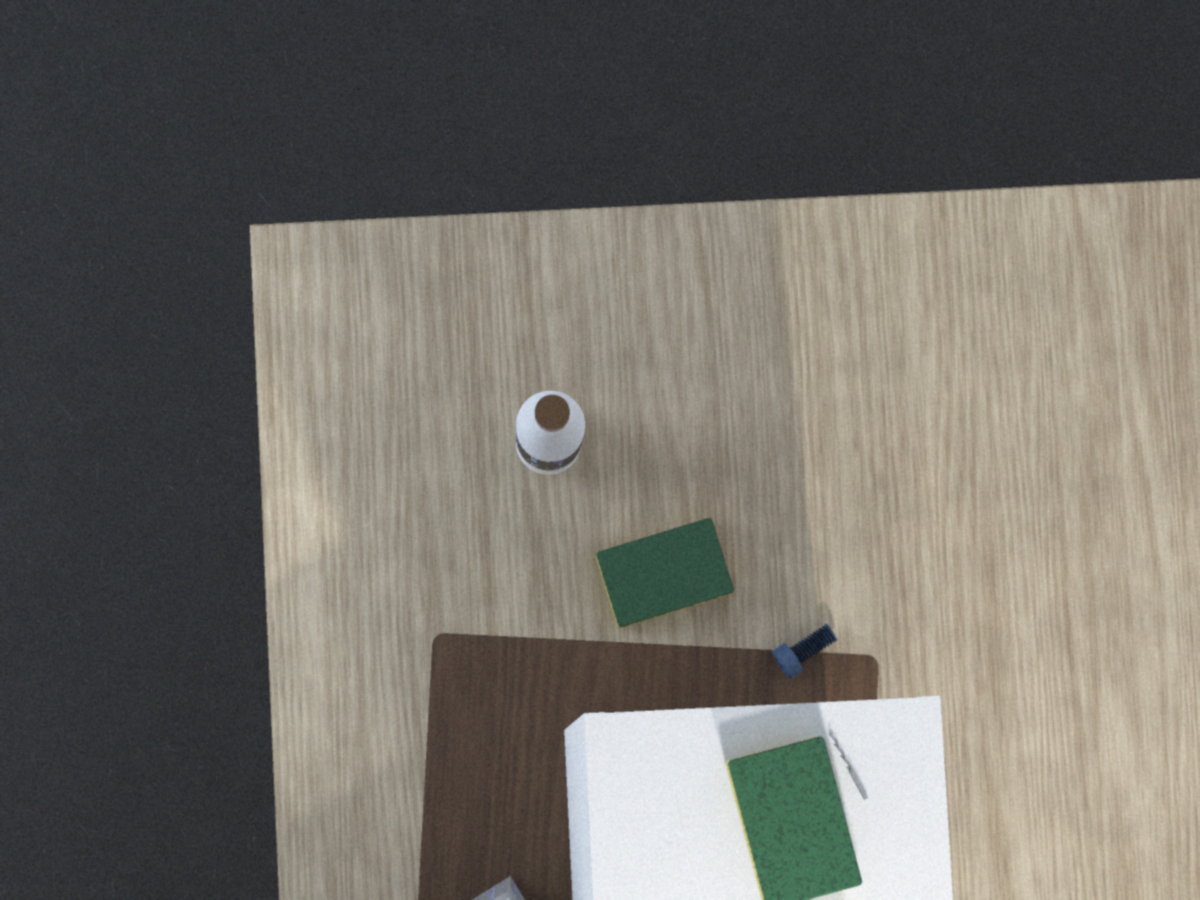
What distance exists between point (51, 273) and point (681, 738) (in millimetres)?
1880

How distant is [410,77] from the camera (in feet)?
12.348

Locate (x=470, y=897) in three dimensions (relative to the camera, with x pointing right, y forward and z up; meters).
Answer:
(-0.117, 2.729, -0.403)

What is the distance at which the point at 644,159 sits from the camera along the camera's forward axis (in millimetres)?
3761

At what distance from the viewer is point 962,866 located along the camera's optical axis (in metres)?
2.746

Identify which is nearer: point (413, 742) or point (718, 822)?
point (718, 822)

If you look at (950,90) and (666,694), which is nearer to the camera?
(666,694)

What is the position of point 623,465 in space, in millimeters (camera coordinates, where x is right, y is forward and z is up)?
(22, 2775, -14)

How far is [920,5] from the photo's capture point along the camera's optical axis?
3.793 metres

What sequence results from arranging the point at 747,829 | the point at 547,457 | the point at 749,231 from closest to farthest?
the point at 747,829 → the point at 547,457 → the point at 749,231

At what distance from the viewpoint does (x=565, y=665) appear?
9.035 feet

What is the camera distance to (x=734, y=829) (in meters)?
2.035

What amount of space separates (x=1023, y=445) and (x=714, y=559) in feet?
1.011

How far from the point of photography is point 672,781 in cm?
203.7

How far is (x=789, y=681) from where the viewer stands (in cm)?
275.8

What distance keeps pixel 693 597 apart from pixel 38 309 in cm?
128.7

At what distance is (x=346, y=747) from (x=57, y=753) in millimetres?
1019
